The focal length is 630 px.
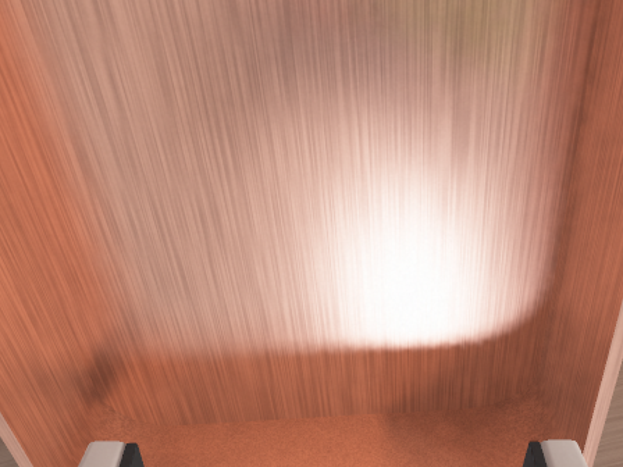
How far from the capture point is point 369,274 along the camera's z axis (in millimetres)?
185

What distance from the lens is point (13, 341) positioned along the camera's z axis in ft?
0.56

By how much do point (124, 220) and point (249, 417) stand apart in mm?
91

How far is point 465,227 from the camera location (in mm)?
173

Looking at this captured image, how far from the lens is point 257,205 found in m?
0.17

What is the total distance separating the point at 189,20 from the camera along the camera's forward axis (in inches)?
5.48

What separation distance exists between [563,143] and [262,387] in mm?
126

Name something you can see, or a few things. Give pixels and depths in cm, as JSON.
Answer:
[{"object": "tray", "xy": [299, 163], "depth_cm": 16.2}]

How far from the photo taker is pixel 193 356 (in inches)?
8.20

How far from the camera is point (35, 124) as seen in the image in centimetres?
15.7

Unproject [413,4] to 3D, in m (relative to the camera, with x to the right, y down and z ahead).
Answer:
(0.023, -0.051, 0.135)

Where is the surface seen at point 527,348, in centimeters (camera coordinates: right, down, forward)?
(7.0, 3.7, 20.3)

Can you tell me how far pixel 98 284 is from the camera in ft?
0.62
